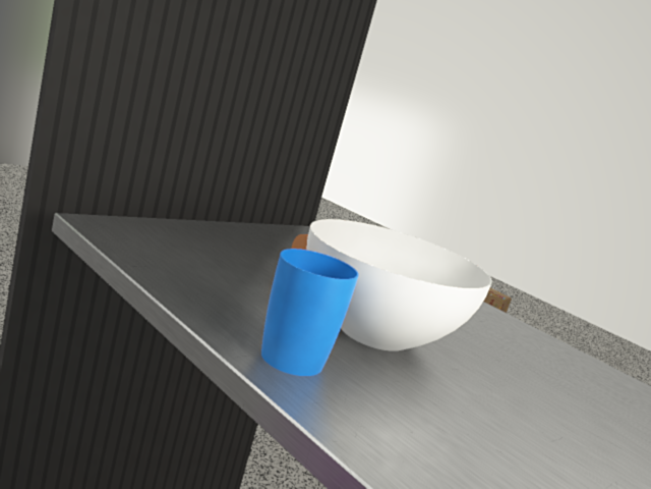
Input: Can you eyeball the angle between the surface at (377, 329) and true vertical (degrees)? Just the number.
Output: 40
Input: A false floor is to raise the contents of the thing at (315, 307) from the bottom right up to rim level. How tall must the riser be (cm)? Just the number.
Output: 10.4
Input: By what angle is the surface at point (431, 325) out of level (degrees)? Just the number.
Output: 63
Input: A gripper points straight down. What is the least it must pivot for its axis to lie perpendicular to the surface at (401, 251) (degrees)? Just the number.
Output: 79
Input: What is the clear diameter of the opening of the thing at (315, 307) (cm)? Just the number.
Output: 7.8
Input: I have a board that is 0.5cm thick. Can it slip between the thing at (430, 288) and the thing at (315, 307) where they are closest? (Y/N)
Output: Y
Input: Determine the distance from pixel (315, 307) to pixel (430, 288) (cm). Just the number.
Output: 13.4
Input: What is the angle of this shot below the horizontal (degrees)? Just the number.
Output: 14
